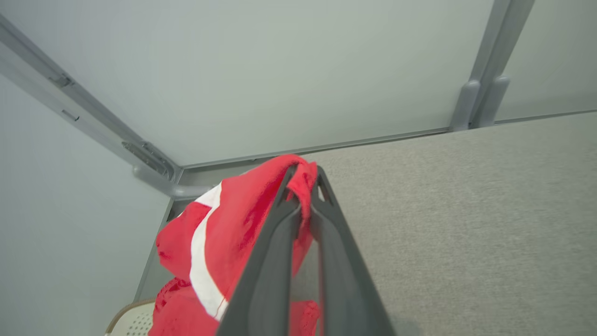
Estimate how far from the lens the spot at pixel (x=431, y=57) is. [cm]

48.5 cm.

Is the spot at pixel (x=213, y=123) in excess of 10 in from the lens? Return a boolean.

True

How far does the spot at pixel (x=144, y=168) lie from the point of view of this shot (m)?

0.712 m.

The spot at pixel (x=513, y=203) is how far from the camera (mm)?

245 mm.

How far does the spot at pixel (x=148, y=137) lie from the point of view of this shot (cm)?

74.0 cm.

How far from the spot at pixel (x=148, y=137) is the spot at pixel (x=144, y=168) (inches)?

4.0 in.

